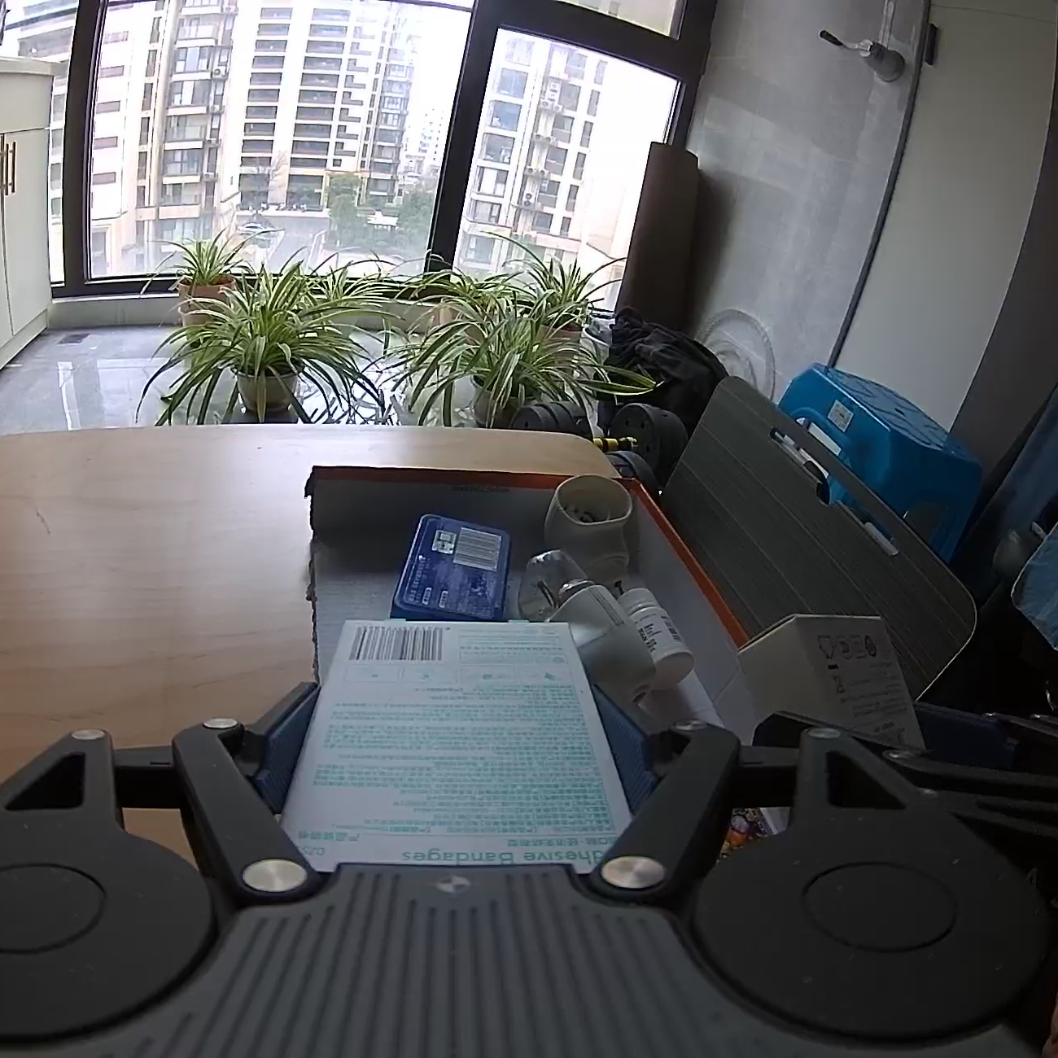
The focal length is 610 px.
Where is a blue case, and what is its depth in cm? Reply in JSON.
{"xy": [453, 571], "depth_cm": 32.9}
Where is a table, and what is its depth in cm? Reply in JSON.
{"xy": [78, 583], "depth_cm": 31.7}
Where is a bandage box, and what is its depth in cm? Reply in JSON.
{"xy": [462, 734], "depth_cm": 13.1}
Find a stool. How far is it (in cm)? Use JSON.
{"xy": [883, 446], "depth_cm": 64.2}
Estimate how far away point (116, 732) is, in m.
0.251
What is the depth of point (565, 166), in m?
1.601
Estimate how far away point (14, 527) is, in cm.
34.3
